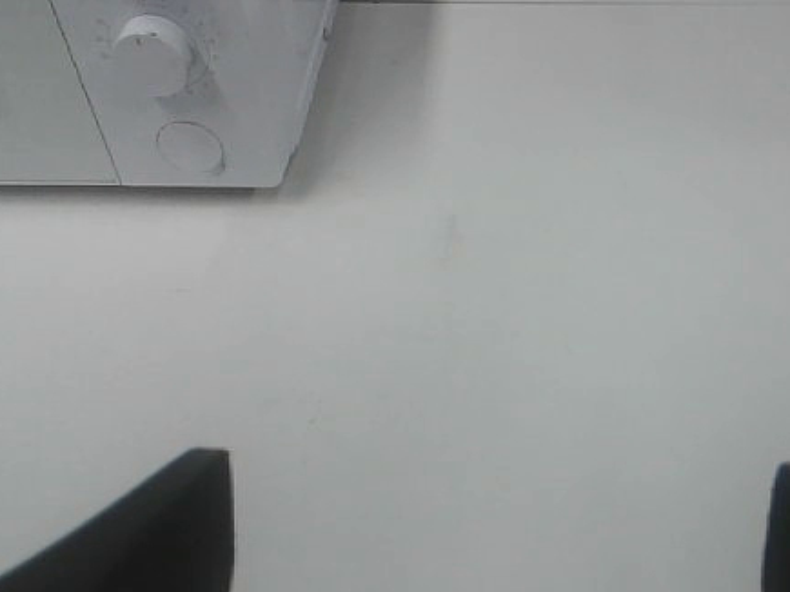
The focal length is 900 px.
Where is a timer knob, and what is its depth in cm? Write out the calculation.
Position in the image: (153, 48)
Edges: (145, 95), (158, 16)
Span in the image = √((158 - 145)² + (95 - 16)²) = 80 px
Physical span ≈ 4.0 cm
Depth = focal length × physical span / span in the image = 900 × 4.0 / 80 = 45.0 cm
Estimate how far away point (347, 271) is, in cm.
49.9
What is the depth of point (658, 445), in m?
0.420
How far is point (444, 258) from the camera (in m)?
0.507
